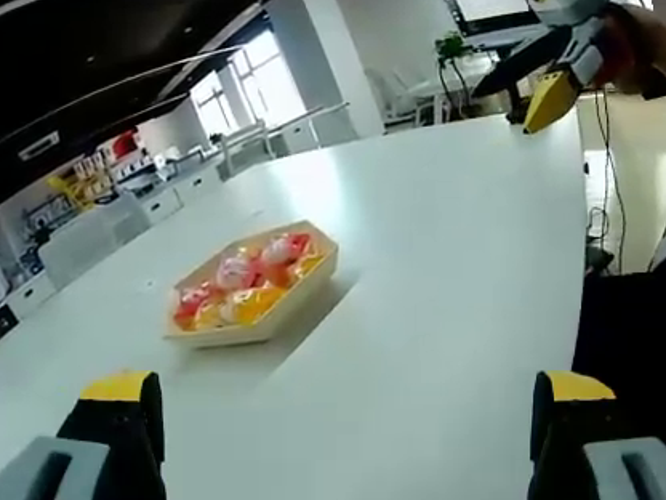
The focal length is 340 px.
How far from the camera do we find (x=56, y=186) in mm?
4513

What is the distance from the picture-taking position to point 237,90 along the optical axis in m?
5.05

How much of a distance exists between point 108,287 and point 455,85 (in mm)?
2071

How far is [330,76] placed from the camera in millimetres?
3729

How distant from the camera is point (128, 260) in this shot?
78.1 centimetres

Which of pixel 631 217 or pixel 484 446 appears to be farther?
pixel 631 217

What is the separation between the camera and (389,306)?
0.877ft

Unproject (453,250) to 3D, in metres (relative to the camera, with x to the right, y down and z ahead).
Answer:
(0.111, 0.002, 0.297)

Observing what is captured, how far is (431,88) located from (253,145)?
1614 millimetres

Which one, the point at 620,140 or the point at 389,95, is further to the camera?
the point at 389,95

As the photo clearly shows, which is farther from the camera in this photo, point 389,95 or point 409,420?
point 389,95

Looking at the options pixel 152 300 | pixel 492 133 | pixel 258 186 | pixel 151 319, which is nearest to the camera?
pixel 151 319

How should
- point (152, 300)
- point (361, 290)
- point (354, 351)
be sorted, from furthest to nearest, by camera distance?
1. point (152, 300)
2. point (361, 290)
3. point (354, 351)

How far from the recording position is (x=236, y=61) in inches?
189.28

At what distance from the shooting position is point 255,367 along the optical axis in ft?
0.86

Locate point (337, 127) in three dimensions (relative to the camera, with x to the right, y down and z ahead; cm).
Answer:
(4.1, -142.1, 375.2)

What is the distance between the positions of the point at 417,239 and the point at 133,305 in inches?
17.88

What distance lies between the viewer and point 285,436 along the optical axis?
0.625ft

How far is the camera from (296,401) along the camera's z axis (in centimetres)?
21.5

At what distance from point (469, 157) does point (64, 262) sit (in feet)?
3.95

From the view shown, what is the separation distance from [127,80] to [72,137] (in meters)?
1.97

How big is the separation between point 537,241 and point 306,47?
14.119ft

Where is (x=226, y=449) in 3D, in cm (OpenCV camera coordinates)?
(-7.2, 13.7, 19.3)
